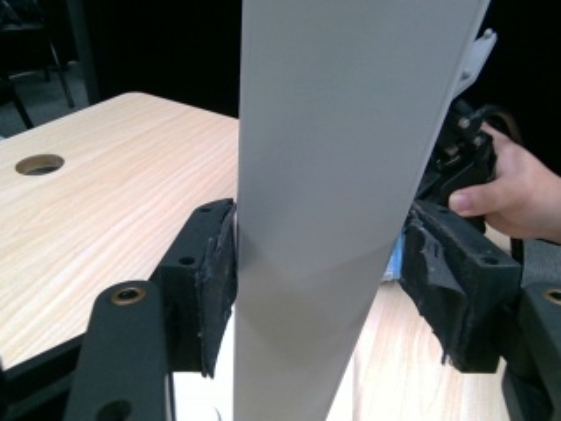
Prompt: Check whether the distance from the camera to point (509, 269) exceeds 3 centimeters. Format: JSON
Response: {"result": true}

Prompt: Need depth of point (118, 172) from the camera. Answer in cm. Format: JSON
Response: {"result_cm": 44.1}

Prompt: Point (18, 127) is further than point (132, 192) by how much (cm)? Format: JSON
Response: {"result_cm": 133.1}

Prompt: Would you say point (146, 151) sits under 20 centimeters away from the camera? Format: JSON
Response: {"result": false}

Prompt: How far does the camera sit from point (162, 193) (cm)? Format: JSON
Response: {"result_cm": 41.8}

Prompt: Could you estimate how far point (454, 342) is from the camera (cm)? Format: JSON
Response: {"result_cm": 7.7}

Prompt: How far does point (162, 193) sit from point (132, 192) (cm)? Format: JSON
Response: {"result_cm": 3.1}

